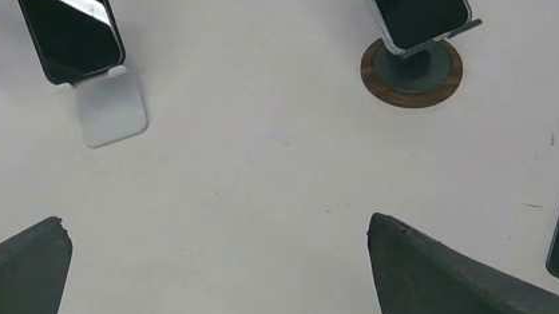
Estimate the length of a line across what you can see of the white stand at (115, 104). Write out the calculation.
Actual size ≈ 7.0 cm
Edges: (78, 116), (142, 96)
Size in pixels = √((142 - 78)² + (116 - 96)²) = 67 px
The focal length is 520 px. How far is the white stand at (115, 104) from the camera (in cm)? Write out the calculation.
Depth = focal length · actual size / size in pixels = 520 · 7.0 / 67 = 54.3 cm
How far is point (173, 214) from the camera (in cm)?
46.4
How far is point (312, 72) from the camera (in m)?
0.52
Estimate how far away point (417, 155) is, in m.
0.45
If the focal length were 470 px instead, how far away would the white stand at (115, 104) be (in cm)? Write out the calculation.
Depth = focal length · actual size / size in pixels = 470 · 7.0 / 67 = 49.1 cm
